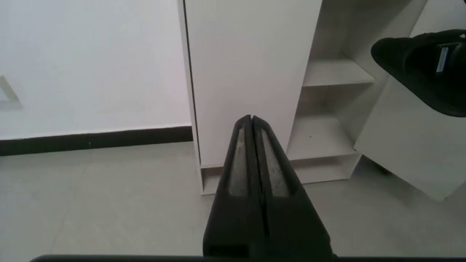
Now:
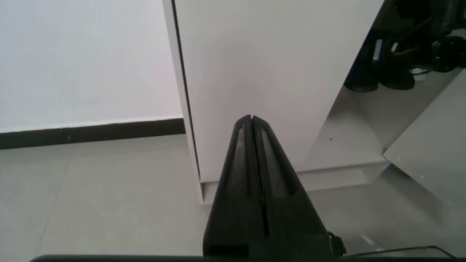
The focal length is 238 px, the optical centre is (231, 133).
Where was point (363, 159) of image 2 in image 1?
[338, 152]
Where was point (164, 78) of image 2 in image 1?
[175, 90]
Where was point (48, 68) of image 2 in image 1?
[83, 82]
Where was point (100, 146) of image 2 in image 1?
[116, 151]
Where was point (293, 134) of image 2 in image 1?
[276, 122]
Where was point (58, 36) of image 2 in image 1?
[96, 56]
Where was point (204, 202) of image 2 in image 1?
[204, 192]
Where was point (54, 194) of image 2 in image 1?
[74, 189]
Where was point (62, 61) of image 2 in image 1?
[95, 76]
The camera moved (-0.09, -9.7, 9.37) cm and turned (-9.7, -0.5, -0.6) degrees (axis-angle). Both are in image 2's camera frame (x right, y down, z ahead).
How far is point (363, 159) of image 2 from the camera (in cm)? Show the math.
Same point in image 1: (338, 152)
Lens distortion: small
Corrected for the turn = (338, 152) rotated by (9.7, 0.5, 0.6) degrees = (341, 113)
Disparity in y = 113 - 159 = -46 px
Pixels from centre = 113 - 133 = -20 px
Depth = (focal length * move down - pixels from centre * move ahead) / disparity = (238 * (-9.7) - (-20) * 9.37) / (-46) = (-2308.6 - (-187.4)) / (-46) = -2121.2 / (-46) = 46.1 cm
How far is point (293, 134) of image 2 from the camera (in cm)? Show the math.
Same point in image 1: (276, 122)
Lens distortion: small
Corrected for the turn = (276, 122) rotated by (9.7, 0.5, 0.6) degrees = (280, 81)
Disparity in y = 81 - 134 = -53 px
Pixels from centre = 81 - 133 = -52 px
Depth = (focal length * move down - pixels from centre * move ahead) / disparity = (238 * (-9.7) - (-52) * 9.37) / (-53) = (-2308.6 - (-487.24)) / (-53) = -1821.36 / (-53) = 34.4 cm
